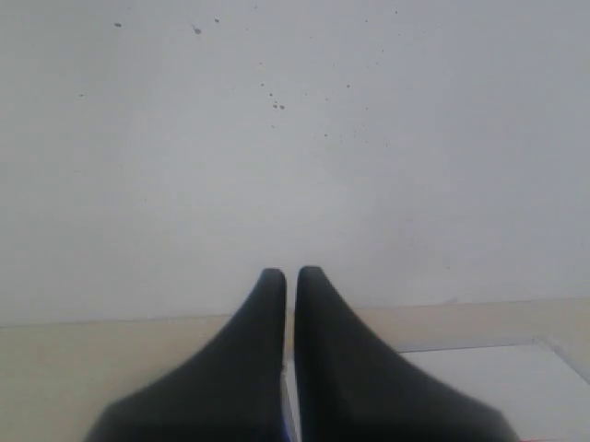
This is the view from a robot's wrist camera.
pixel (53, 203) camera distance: 597 mm
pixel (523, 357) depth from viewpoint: 611 mm
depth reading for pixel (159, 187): 608 mm
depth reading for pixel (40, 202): 594 mm
